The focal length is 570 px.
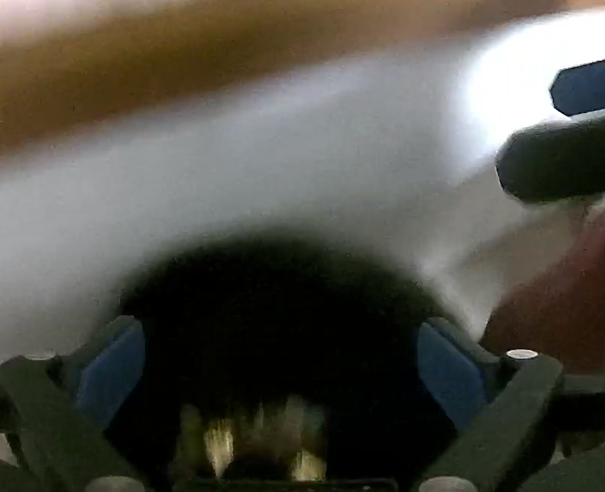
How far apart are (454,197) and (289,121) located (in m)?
0.295

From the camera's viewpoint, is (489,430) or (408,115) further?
(408,115)

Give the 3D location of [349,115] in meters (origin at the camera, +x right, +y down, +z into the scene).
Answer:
(0.028, -0.075, 0.323)

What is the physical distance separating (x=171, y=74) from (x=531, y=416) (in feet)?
0.505

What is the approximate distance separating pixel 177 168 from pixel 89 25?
150mm

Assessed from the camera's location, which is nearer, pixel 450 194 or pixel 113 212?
pixel 113 212

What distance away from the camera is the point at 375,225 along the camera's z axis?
0.506m

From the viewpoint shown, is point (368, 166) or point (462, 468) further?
point (368, 166)

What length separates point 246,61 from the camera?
19.7 centimetres

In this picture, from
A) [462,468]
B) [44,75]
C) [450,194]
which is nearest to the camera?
[462,468]

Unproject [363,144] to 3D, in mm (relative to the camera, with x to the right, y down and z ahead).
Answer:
(40, -65, 362)

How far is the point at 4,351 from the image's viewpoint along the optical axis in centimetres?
37.2

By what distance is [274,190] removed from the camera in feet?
1.175

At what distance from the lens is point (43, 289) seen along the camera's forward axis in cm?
32.4

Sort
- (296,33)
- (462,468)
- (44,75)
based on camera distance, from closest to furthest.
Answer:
(462,468)
(44,75)
(296,33)

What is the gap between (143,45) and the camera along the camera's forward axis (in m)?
0.151

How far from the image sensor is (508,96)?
41.1 cm

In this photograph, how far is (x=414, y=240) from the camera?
23.66 inches

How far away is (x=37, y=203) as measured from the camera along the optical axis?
0.253 metres

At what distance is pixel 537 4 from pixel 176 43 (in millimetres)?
190

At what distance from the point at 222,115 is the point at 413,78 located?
4.82 inches

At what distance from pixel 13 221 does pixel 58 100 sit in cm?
11.9

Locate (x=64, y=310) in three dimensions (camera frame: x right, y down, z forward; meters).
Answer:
(-0.161, 0.046, 0.361)
